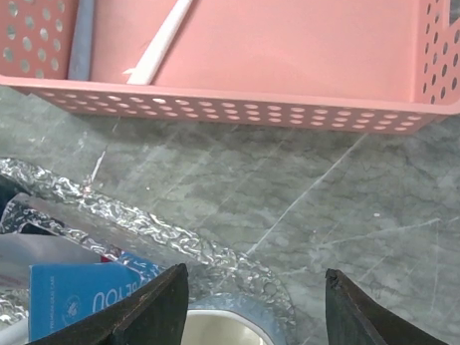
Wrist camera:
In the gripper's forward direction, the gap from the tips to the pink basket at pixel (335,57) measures 22.8cm.
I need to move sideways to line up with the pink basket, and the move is 5.4cm to the right.
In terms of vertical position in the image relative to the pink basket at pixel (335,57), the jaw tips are further down.
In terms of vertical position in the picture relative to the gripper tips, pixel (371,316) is further down.
